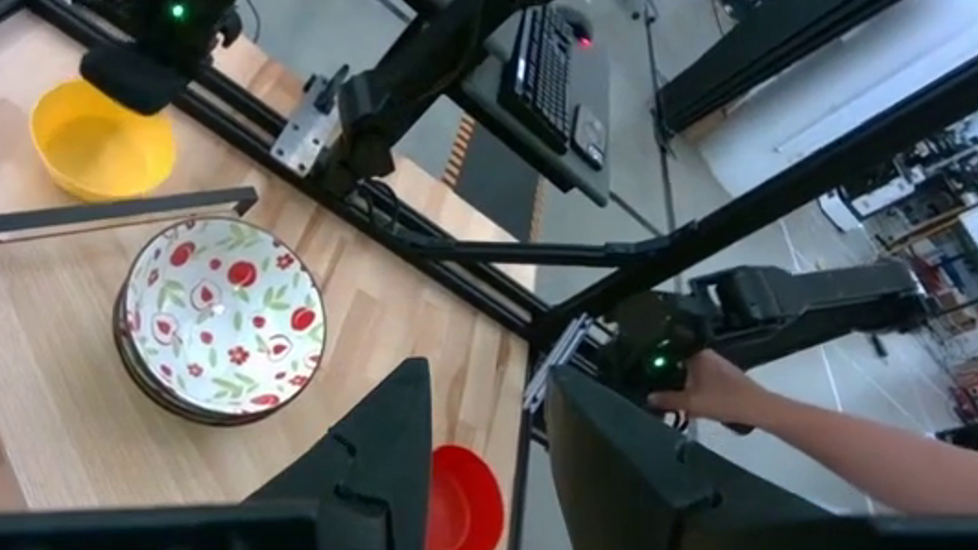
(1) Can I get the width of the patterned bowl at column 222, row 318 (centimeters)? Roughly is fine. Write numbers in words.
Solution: Twelve centimetres
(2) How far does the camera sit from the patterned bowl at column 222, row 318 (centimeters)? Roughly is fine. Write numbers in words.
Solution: Thirty-nine centimetres
